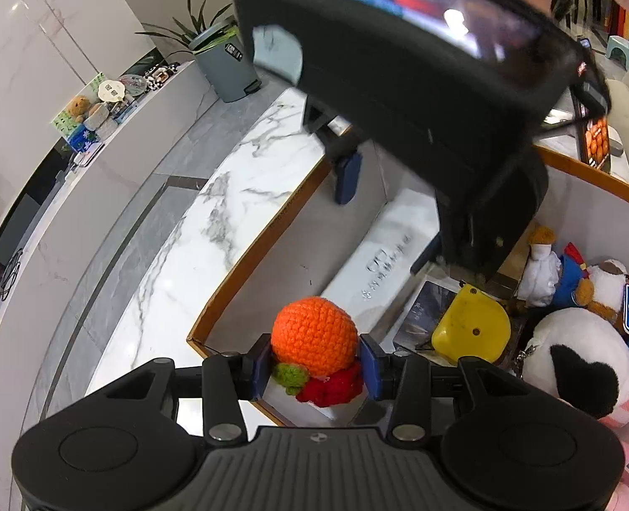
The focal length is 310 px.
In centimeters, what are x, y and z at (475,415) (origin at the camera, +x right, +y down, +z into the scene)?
(3.8, 3.7, 5.9)

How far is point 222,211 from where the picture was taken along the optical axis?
359 mm

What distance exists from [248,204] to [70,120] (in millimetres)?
1507

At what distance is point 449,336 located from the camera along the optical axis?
0.581 feet

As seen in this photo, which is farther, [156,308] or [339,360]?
[156,308]

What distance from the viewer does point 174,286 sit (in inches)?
12.76

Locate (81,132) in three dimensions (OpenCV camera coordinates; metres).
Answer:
(-1.189, -0.641, 1.164)

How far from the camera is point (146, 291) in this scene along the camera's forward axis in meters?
0.338

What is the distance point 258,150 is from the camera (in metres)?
0.404

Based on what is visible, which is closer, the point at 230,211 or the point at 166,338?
the point at 166,338

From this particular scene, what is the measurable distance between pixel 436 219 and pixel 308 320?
0.566ft

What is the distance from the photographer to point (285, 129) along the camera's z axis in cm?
40.8

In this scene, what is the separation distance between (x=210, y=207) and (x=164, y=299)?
0.418 feet

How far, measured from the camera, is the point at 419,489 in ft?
0.137

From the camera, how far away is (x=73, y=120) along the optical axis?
3.619ft

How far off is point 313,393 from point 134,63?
174.6 centimetres

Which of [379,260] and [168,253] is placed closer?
[379,260]
